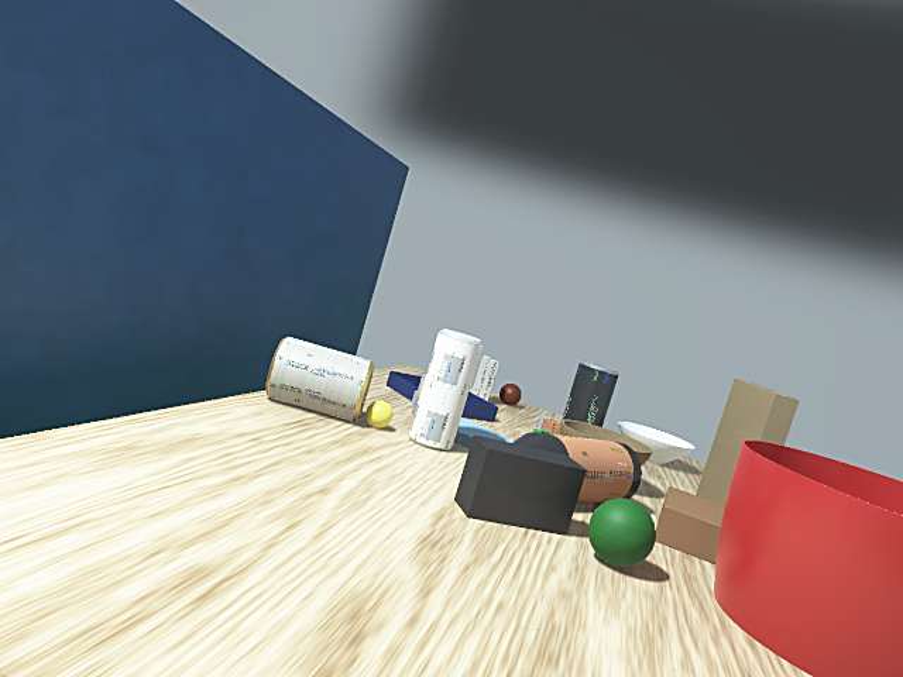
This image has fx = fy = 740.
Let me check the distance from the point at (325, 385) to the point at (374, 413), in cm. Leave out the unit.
6.8

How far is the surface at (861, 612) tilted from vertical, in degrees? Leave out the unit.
7

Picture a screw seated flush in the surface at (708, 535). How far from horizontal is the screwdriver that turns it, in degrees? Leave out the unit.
0

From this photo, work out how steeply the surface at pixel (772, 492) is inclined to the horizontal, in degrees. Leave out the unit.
88

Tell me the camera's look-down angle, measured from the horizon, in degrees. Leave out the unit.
5

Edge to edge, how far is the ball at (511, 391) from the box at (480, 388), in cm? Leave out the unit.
4.2

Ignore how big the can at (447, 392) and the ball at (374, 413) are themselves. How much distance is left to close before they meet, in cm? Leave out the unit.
2.4

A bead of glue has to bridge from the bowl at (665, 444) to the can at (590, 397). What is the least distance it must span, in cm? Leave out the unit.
2.2

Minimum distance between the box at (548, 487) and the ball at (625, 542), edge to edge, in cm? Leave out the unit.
2.4

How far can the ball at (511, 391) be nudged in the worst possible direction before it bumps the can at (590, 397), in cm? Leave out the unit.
10.5

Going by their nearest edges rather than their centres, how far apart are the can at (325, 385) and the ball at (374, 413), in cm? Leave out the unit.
0.6

